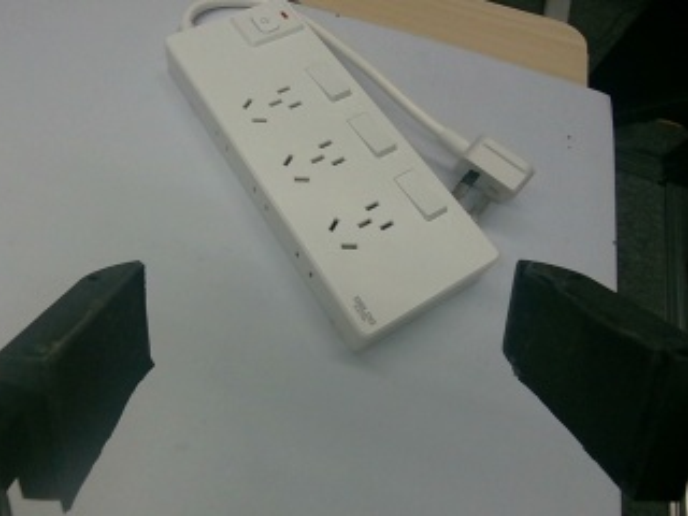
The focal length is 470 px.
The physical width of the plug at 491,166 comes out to 1 inch.
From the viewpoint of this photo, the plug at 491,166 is 10 inches away.
